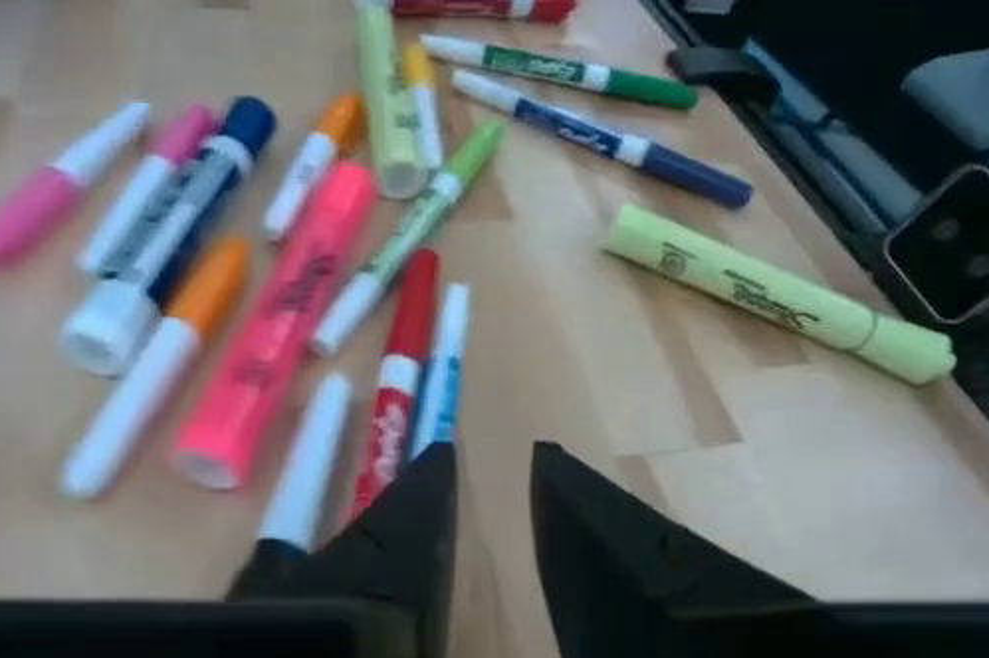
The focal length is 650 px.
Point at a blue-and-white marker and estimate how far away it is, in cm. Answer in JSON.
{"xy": [625, 147], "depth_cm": 26.6}
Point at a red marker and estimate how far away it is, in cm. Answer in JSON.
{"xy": [415, 316], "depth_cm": 18.8}
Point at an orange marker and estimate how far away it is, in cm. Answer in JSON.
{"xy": [207, 296], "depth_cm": 18.0}
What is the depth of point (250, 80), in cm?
26.5
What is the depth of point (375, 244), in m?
0.218
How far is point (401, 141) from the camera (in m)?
0.232
